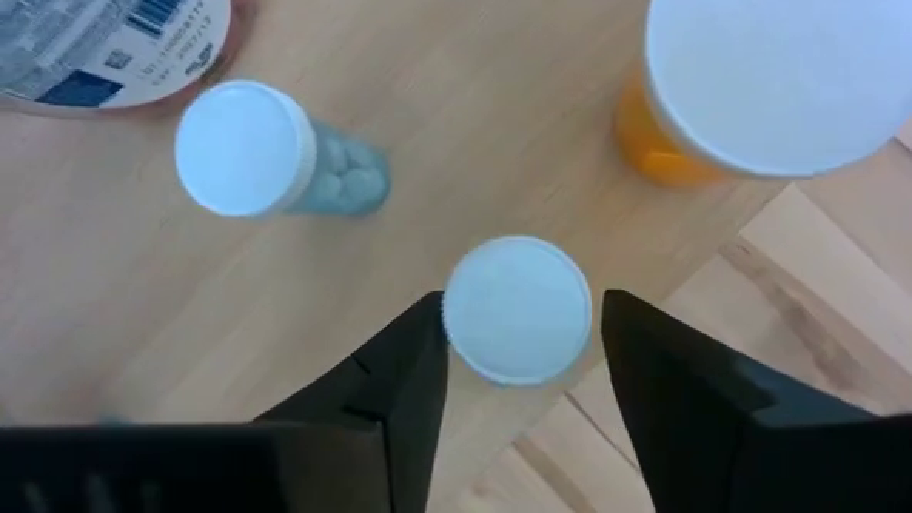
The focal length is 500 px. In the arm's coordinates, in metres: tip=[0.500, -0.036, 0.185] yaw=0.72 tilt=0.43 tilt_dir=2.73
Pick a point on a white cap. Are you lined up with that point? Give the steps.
White cap: pixel (518, 298)
Where the gripper would land: (536, 316)
Offset right in the image ≈ -0.002 m
Offset up in the image ≈ 0.006 m
Image right, in the arm's axes = (cos(yaw), sin(yaw)) = (cos(0.72), sin(0.72)) = (0.752, 0.659)
Image up, in the arm's axes = (-sin(yaw), cos(yaw)) = (-0.659, 0.752)
Move = offset right × image right + offset up × image up = -0.002 × (0.752, 0.659) + 0.006 × (-0.659, 0.752) = (-0.005, 0.003) m
Goal = tip + move = (0.500, -0.036) + (-0.005, 0.003) = (0.495, -0.033) m
Length of the move = √((-0.005)² + 0.003²) = 0.006 m
Lined up (within 0.02 m)? 0.006 < 0.02, so yes
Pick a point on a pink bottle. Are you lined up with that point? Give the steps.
Pink bottle: pixel (125, 30)
Where the gripper would land: (536, 316)
Offset right in the image ≈ -0.099 m
Offset up in the image ≈ 0.067 m
Image right, in the arm's axes = (cos(yaw), sin(yaw)) = (cos(0.72), sin(0.72)) = (0.752, 0.659)
Image up, in the arm's axes = (-sin(yaw), cos(yaw)) = (-0.659, 0.752)
Move = offset right × image right + offset up × image up = -0.099 × (0.752, 0.659) + 0.067 × (-0.659, 0.752) = (-0.119, -0.015) m
Goal = tip + move = (0.500, -0.036) + (-0.119, -0.015) = (0.381, -0.051) m
Length of the move = √((-0.119)² + (-0.015)²) = 0.120 m
Lined up (within 0.02 m)? 0.120 ≥ 0.02, so no
